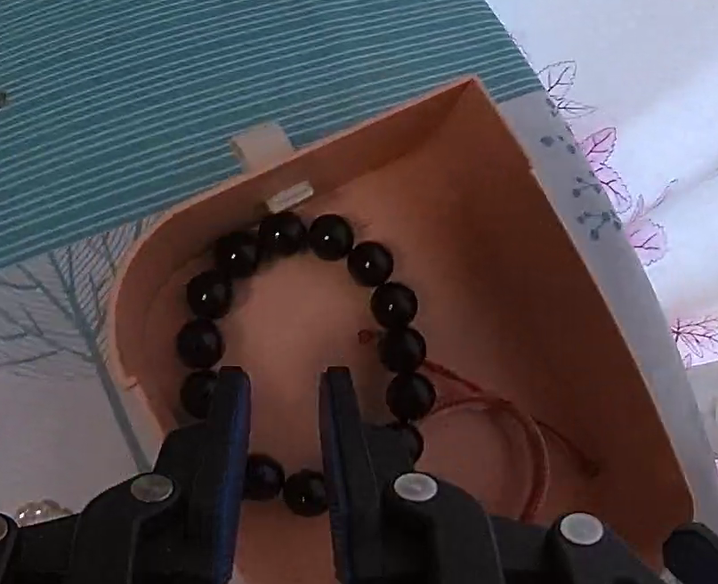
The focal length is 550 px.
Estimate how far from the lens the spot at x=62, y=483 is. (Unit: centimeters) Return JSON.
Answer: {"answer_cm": 15.0}
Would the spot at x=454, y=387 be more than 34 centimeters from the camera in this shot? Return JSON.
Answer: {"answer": false}
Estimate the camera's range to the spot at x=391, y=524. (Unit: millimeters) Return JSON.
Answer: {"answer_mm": 80}
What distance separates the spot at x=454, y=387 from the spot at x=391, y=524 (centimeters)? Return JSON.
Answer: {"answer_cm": 11.2}
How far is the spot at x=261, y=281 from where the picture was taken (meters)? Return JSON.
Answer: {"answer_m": 0.178}
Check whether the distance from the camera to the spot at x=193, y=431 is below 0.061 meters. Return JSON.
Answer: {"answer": false}
